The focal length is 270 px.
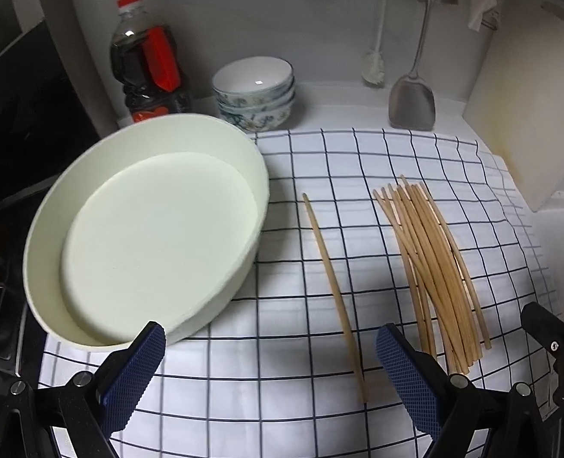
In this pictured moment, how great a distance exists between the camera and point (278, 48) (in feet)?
1.18

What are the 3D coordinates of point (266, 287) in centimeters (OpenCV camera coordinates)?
(-1.5, 5.8, 25.5)

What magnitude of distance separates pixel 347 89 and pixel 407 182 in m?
0.22

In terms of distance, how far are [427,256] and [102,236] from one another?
0.38 meters

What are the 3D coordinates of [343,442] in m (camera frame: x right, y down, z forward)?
(0.056, 0.182, 0.168)

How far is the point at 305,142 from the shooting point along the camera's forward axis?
0.35m

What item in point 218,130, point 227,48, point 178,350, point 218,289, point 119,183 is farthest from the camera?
point 227,48

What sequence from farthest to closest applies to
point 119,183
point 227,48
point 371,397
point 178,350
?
point 227,48
point 119,183
point 178,350
point 371,397

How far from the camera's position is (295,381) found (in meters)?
0.20

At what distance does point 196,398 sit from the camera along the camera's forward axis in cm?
19.1

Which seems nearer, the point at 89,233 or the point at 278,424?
the point at 278,424

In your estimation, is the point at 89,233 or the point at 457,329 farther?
the point at 89,233

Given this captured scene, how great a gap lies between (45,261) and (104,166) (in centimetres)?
15.4

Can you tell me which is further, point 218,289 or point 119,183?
point 119,183

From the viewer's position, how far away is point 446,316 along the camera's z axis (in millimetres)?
228

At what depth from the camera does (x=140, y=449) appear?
15.4cm

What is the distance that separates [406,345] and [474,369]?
0.714 feet

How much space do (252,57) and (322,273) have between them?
35.5cm

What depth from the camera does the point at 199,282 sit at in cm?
23.4

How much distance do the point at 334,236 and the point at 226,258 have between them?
0.12m

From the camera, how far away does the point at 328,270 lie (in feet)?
0.86

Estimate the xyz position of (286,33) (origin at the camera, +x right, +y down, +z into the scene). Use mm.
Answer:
(10, -313, 337)

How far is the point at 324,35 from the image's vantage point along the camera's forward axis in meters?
0.34
